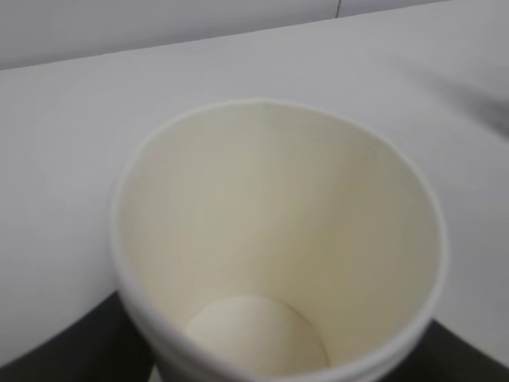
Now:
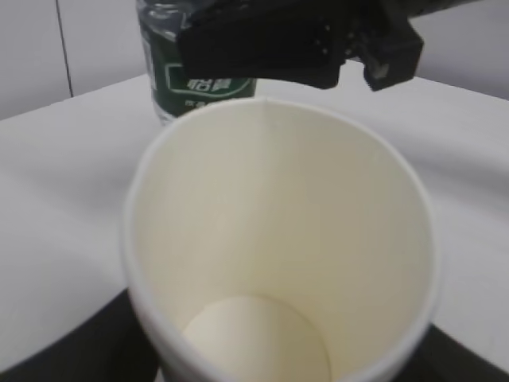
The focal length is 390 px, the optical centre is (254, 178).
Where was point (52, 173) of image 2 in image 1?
[334, 64]
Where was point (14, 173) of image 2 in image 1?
[308, 59]
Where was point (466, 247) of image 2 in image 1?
out of view
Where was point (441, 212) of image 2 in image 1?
out of view
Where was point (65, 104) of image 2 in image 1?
[332, 21]
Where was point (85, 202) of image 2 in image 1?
[364, 86]
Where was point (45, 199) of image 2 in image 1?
[334, 79]
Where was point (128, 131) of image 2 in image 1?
[387, 47]
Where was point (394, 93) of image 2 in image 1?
out of view
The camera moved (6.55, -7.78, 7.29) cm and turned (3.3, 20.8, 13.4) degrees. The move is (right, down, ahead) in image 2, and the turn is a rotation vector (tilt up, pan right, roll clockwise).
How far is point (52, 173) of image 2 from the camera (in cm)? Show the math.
Same point in image 1: (334, 64)
Lens distortion: small
With the camera's turn undone = (334, 64) rotated by (-3.3, -20.8, -13.4) degrees = (166, 89)
Disparity in x = 166 - 52 = 114 px
Pixels from centre = 166 - 254 = -88 px
Depth = (focal length × move right - pixels from centre × move ahead) / disparity = (390 × 6.55 - (-88) × 7.29) / 114 = (2554.5 - (-641.52)) / 114 = 3196.02 / 114 = 28.0 cm
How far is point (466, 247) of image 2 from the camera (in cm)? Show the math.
Same point in image 1: out of view, so can't triangulate
Depth ≈ 26.3 cm
